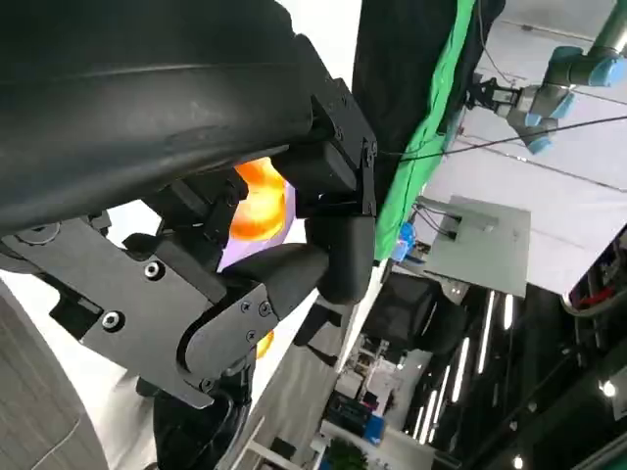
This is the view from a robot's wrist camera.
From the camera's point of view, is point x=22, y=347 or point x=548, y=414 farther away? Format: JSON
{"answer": "point x=548, y=414"}

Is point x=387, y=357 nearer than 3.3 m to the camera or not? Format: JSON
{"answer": false}

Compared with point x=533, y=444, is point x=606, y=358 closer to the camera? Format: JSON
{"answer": true}

